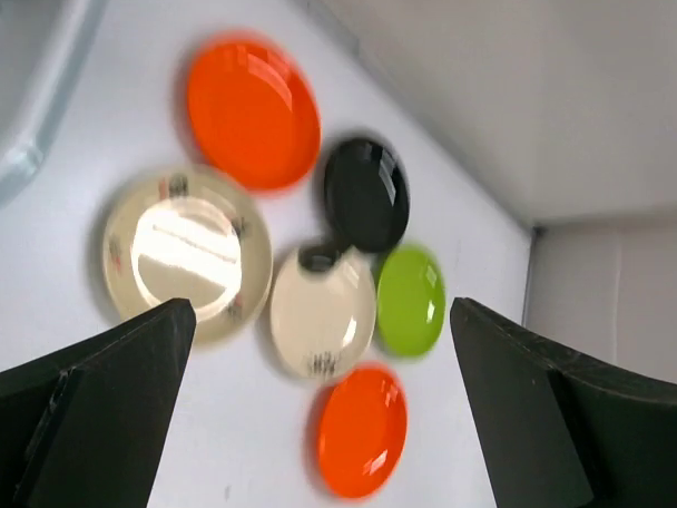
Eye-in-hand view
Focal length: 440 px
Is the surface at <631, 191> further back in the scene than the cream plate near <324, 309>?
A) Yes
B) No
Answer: A) Yes
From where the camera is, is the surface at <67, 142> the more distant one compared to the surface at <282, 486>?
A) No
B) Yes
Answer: A) No
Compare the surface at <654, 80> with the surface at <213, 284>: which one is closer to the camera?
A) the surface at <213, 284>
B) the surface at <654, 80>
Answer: A) the surface at <213, 284>
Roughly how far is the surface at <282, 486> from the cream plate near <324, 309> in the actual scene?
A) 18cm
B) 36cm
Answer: A) 18cm
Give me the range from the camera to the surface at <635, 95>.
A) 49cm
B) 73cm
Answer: A) 49cm
